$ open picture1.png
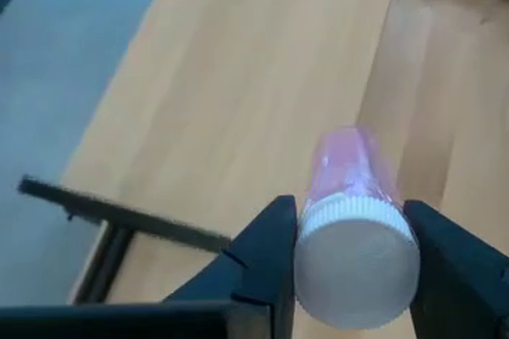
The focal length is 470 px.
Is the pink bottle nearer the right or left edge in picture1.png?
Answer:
Right.
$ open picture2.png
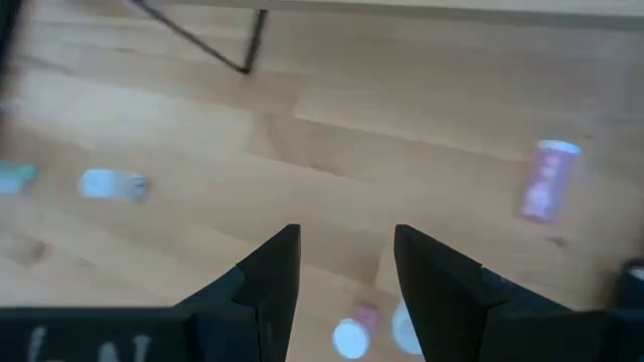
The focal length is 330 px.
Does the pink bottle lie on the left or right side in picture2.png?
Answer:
Right.
